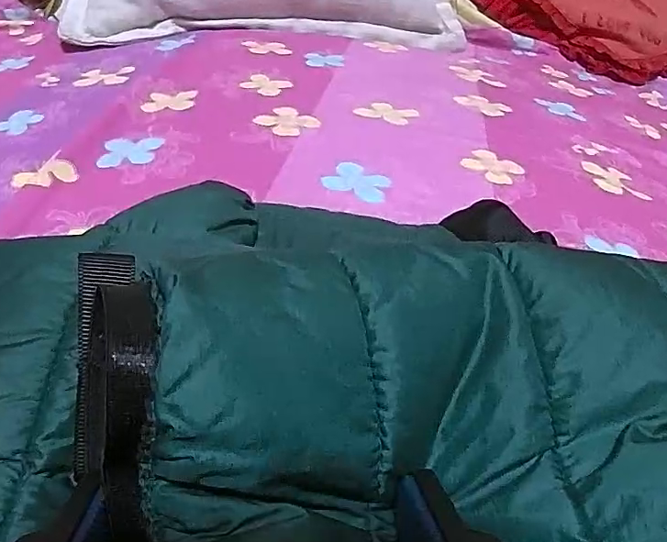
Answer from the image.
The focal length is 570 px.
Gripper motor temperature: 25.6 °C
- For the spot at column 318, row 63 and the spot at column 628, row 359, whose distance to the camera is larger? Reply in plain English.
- The more distant is the spot at column 318, row 63.
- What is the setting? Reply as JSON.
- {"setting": "bed", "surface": "pink floral bedsheet"}
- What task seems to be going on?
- The gripper seems to be handling or folding a green quilted item on a bed.
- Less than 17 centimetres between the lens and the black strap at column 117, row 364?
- yes
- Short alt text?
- Green quilted item on a floral bed
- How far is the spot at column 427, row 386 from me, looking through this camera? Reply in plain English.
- The spot at column 427, row 386 sits about 12.0 centimetres away.
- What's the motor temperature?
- 25.6 °C
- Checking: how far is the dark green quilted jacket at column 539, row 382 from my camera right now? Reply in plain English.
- 12.5 centimetres or so.
